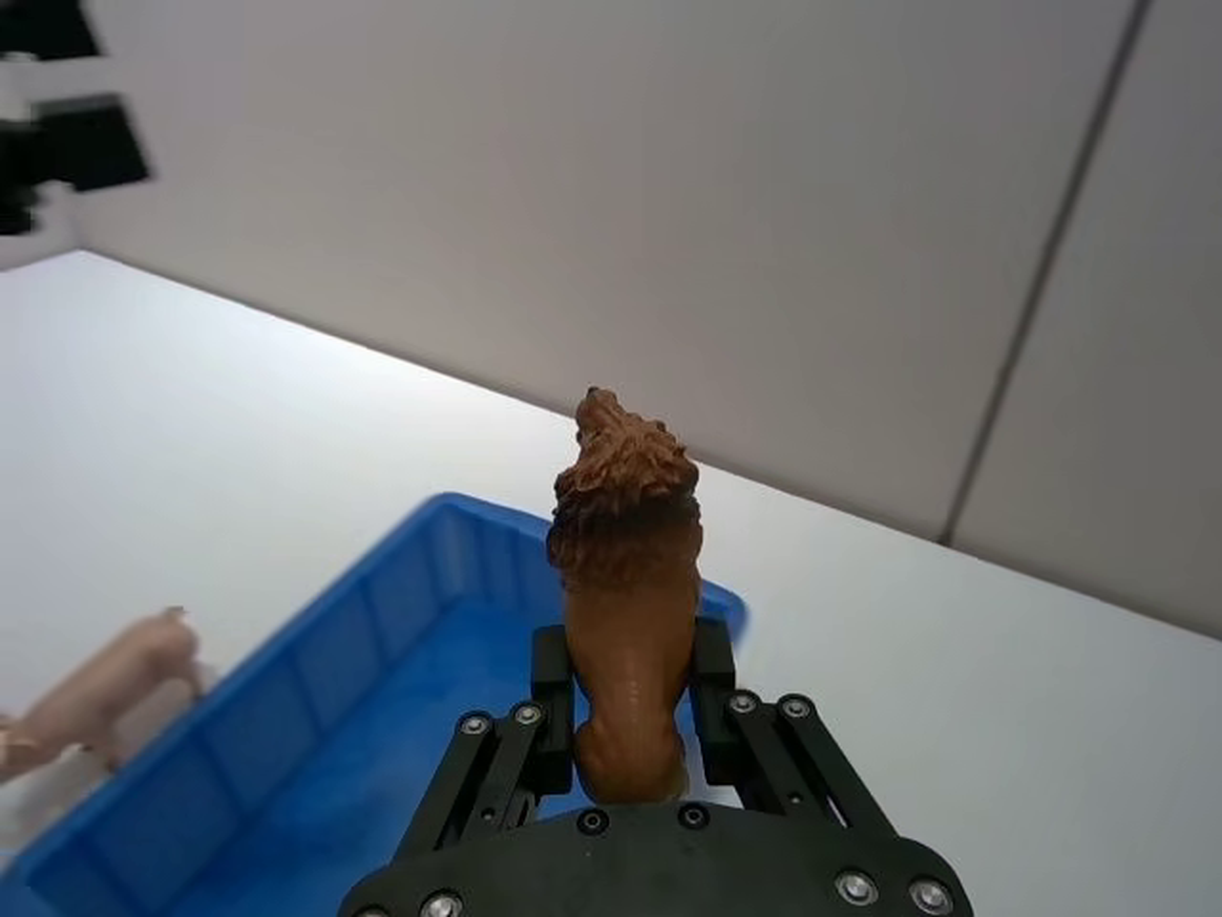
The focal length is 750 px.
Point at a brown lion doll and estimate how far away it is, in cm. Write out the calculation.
Pixel: (625, 535)
Opposite edges: (566, 596), (697, 596)
Apparent size = 697 - 566 = 131 px
Real size: about 2.8 cm
Distance = focal length * real size / apparent size = 750 * 2.8 / 131 = 16.0 cm
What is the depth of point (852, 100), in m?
0.382
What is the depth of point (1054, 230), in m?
0.365
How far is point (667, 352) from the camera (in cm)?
51.6
